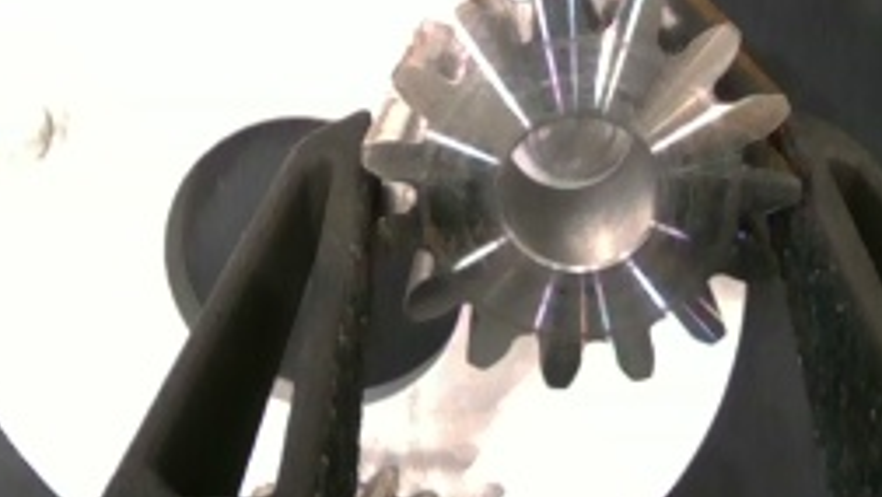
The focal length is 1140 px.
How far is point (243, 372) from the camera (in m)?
0.090
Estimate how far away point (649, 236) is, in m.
0.108
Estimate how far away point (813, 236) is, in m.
0.103
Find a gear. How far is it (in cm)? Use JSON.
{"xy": [554, 145], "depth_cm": 10.6}
